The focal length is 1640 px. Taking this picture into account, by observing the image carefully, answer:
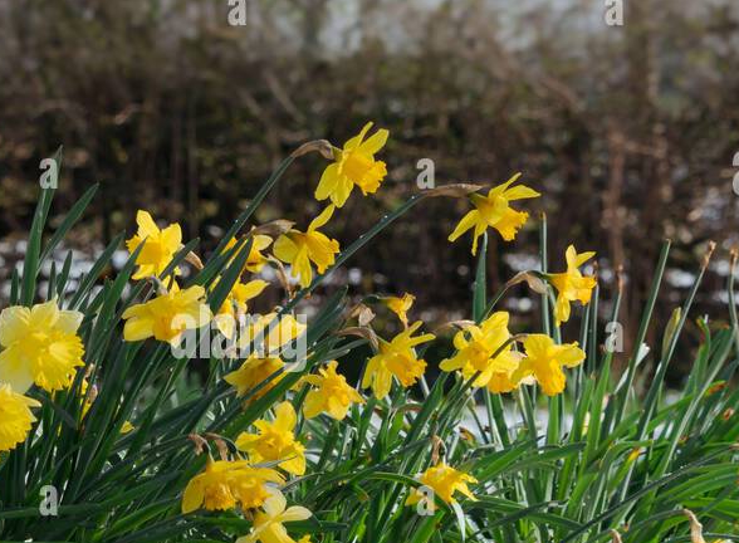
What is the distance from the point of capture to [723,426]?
3413 millimetres

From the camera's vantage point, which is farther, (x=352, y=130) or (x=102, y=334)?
(x=352, y=130)

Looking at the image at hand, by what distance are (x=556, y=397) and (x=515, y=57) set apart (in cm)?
480

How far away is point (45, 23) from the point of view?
790 centimetres

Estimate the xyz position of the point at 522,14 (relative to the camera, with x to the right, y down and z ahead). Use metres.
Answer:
(0.74, -1.26, 8.28)

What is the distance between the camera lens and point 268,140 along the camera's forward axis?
8.00m

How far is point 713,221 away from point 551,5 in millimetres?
1325

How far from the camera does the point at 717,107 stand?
26.9 feet

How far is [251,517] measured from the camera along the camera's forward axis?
2.35 metres

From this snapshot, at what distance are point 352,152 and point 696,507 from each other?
100cm

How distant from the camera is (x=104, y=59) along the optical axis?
7833 millimetres

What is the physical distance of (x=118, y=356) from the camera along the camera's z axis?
8.22 feet

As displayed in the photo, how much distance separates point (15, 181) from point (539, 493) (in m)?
5.40

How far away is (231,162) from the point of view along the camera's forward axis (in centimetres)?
817

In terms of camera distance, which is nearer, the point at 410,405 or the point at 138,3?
the point at 410,405

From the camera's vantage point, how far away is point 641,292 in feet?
27.1

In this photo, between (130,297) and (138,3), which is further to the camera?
(138,3)

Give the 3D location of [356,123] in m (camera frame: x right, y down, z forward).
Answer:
(-0.07, -0.71, 7.98)

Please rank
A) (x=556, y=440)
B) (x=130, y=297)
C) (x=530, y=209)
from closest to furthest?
1. (x=130, y=297)
2. (x=556, y=440)
3. (x=530, y=209)

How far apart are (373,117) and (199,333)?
527 centimetres

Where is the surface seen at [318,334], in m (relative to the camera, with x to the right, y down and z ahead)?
(-0.08, 0.11, 2.72)

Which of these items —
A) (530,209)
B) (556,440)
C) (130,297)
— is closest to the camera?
(130,297)

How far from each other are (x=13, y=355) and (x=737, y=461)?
5.37 ft
